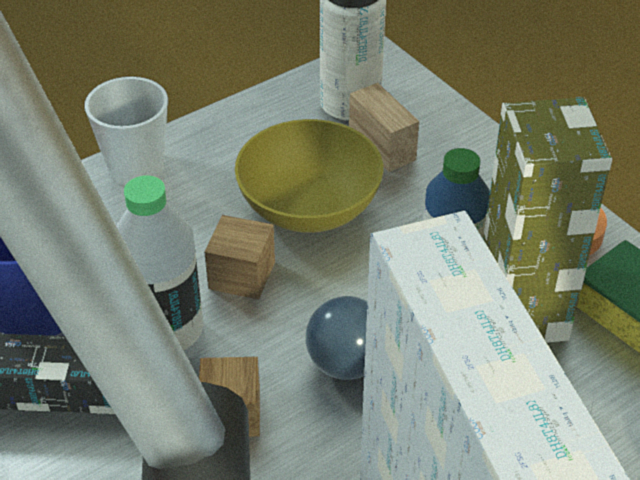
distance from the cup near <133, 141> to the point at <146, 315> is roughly 456mm
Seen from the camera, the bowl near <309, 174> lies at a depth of 1094mm.
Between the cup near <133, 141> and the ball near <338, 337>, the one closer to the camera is the ball.
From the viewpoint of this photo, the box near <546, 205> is 839mm away.
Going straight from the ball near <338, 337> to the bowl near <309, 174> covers 253mm.
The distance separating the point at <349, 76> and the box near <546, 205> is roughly 334mm.
